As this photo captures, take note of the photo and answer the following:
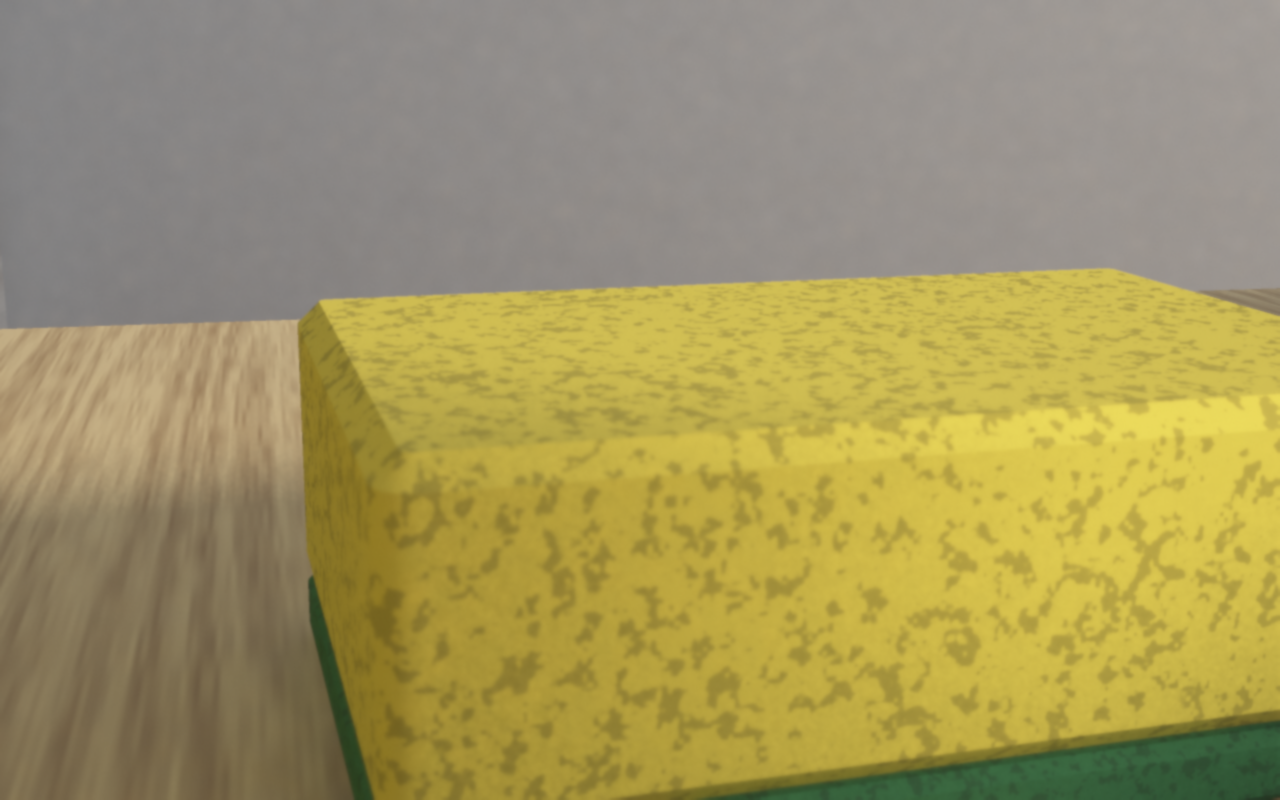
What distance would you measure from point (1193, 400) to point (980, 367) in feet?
0.053

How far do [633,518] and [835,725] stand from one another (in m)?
0.021

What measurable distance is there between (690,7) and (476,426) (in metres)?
2.843

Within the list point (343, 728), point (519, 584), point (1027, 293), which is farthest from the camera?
point (1027, 293)

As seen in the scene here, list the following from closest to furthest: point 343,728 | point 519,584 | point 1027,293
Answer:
point 519,584, point 343,728, point 1027,293

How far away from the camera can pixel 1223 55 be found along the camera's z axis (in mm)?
2605

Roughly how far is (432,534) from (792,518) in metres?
0.023

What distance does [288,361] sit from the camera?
263mm

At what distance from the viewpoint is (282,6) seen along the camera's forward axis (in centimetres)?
309.7

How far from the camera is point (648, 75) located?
2.906 m

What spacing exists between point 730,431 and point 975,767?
1.26 inches

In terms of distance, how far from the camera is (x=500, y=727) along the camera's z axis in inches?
3.94

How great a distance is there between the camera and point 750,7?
282.1 cm

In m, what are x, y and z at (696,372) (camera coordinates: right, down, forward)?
(0.004, -0.002, 0.118)

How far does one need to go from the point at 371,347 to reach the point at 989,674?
5.3cm

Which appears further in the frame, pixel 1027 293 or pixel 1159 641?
pixel 1027 293

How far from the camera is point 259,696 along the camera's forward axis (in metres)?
0.137

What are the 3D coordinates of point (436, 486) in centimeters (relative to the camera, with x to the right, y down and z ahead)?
(-1.2, 0.5, 9.5)

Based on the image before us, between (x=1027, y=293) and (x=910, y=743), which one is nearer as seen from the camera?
(x=910, y=743)

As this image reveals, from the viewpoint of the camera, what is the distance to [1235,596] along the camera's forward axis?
114 mm

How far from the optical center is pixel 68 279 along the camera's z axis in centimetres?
339.5

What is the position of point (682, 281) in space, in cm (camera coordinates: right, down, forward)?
(8.0, -22.2, 297.7)

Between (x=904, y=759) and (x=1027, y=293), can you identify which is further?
(x=1027, y=293)
